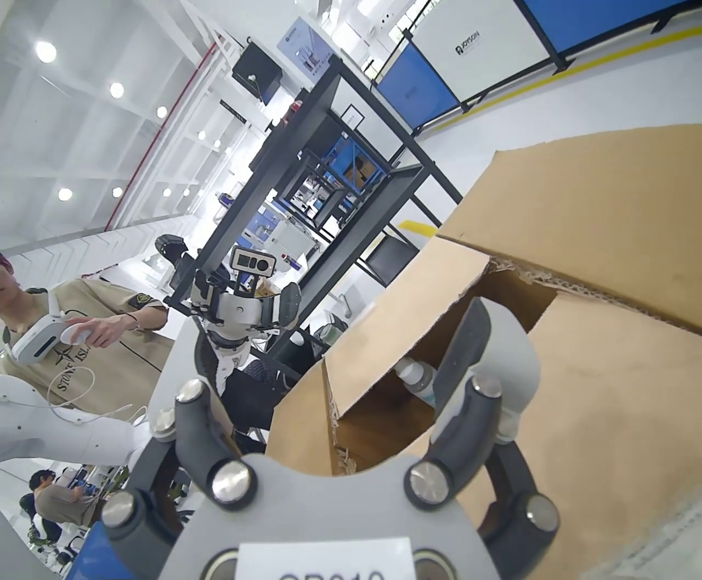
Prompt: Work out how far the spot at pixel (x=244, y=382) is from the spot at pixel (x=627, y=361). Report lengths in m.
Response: 0.981 metres

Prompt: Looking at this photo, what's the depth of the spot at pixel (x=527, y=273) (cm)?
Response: 20.1 centimetres

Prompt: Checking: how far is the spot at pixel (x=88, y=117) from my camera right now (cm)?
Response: 300.5 centimetres

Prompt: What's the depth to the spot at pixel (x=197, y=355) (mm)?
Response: 92 millimetres

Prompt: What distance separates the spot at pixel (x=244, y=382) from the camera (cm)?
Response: 92.4 centimetres

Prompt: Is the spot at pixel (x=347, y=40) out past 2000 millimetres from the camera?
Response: yes

